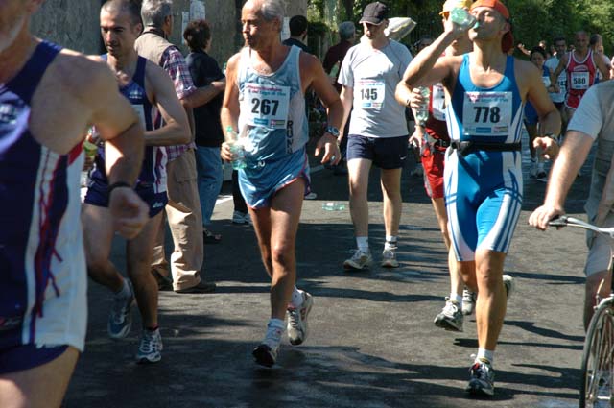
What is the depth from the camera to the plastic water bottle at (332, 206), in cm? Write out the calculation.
Opposite edges: (322, 206), (346, 206)
Real size parallel to the image plane ≈ 27.6 cm
Apparent size = 346 - 322 = 24 px
Focal length ≈ 1720 px
Depth = focal length * real size / apparent size = 1720 * 27.6 / 24 = 1978.0 cm
